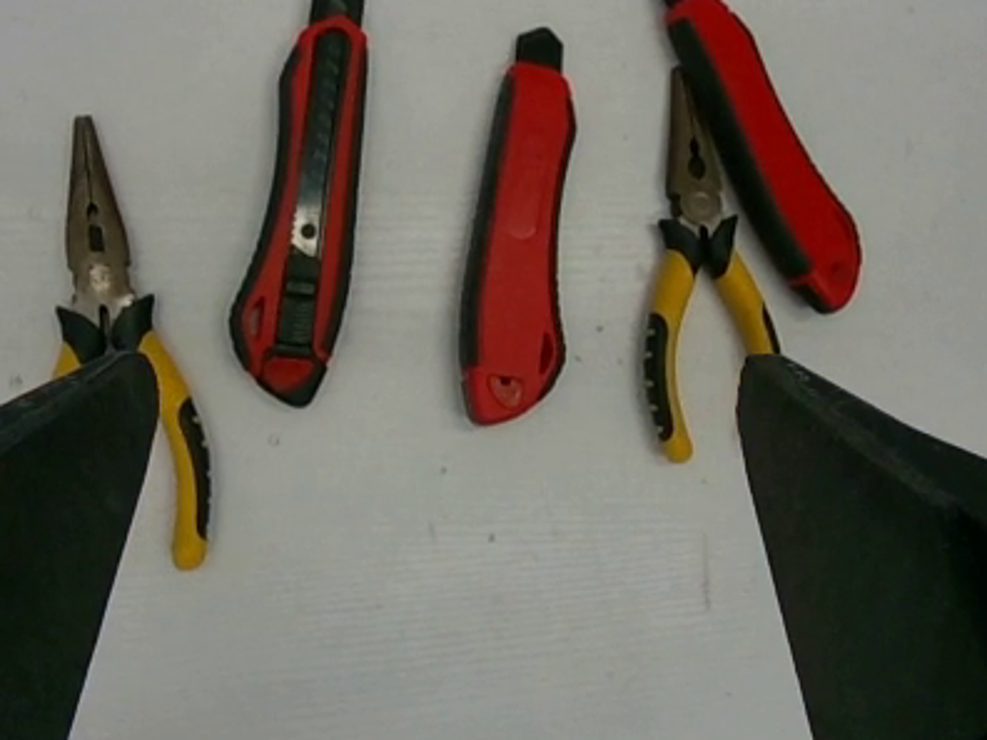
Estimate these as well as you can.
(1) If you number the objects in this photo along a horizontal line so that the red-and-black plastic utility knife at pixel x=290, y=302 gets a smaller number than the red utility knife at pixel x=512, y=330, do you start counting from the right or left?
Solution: left
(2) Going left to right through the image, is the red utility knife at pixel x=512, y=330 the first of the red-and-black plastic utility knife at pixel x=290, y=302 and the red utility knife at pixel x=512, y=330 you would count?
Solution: no
